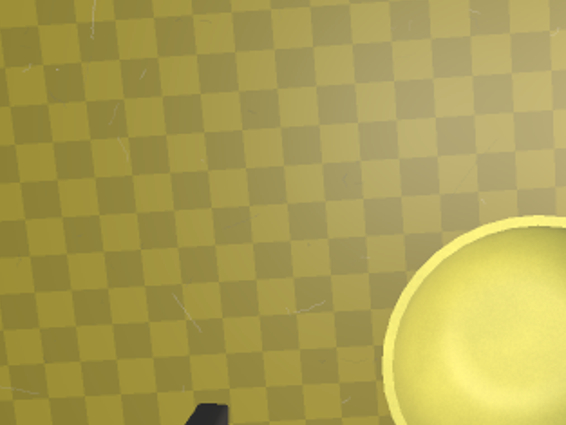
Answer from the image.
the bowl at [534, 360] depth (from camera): 23.0 cm
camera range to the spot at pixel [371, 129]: 22.8 cm
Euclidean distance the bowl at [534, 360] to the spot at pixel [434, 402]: 3.6 cm
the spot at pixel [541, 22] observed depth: 21.3 cm
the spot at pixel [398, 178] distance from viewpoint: 23.0 cm
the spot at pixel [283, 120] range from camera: 23.2 cm
